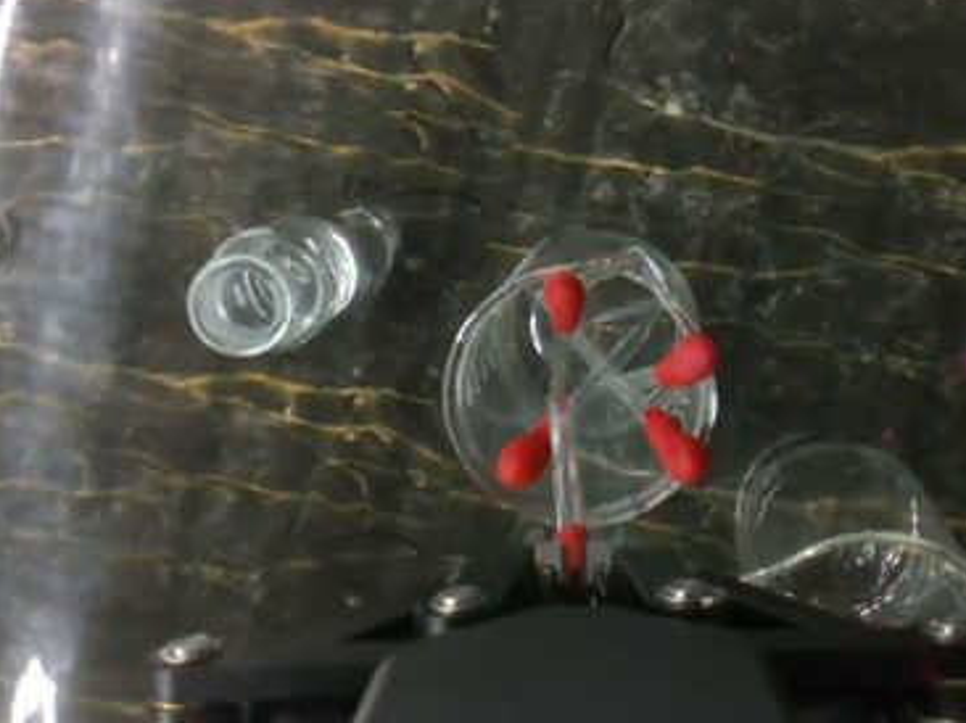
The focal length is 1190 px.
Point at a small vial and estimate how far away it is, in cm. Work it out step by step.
Position in the image: (289, 273)
Endpoints: (277, 221), (310, 336)
Apparent span = √((310 - 277)² + (336 - 221)²) = 120 px
Physical span ≈ 4.5 cm
Depth = focal length × physical span / apparent span = 1190 × 4.5 / 120 = 44.6 cm
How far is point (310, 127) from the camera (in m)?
0.472
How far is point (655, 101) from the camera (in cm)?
46.2
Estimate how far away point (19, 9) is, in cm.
47.2
